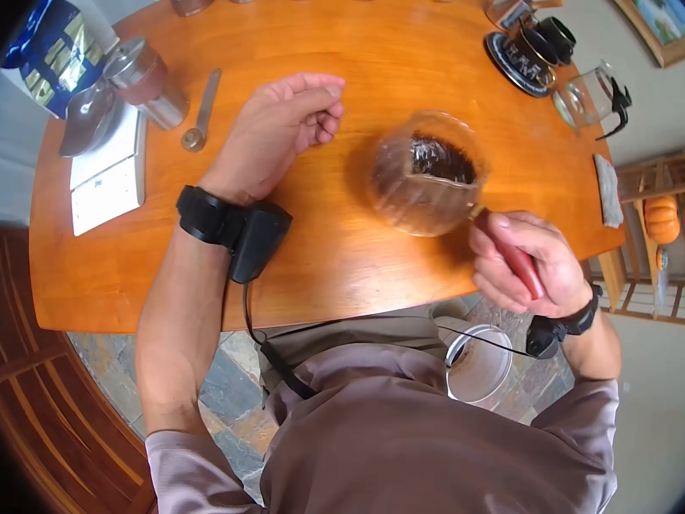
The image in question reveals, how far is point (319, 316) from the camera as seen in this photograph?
257mm

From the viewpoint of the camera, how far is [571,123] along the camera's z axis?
0.975ft

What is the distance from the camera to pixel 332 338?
1.528 ft

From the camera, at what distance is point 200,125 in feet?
0.77

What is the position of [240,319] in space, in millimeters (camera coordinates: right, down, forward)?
(-101, 62, 244)

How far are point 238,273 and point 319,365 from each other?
0.809 ft

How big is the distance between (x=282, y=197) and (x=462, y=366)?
1.06 m

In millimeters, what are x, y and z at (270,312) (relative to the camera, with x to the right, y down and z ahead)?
(-71, 55, 251)

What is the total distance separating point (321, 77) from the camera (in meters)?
0.20

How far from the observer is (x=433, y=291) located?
10.64 inches

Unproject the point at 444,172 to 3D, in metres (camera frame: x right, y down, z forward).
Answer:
(0.097, -0.081, 0.229)

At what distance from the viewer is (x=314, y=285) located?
0.26 metres

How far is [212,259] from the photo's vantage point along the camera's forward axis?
0.20 meters

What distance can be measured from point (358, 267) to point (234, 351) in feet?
2.99

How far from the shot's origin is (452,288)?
0.902 ft
